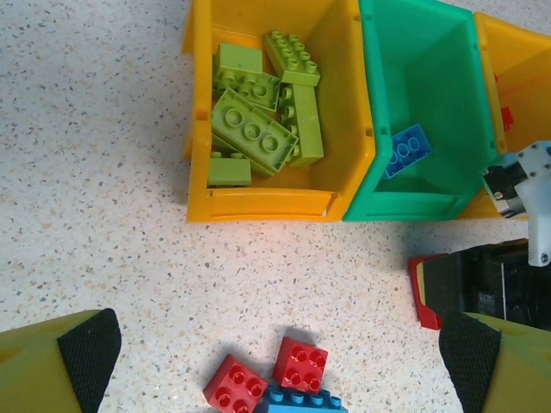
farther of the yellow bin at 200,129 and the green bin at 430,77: green bin
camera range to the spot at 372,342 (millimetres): 294
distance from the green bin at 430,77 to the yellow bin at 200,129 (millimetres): 249
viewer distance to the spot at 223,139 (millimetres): 244
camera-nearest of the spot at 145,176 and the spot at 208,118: spot at 208,118
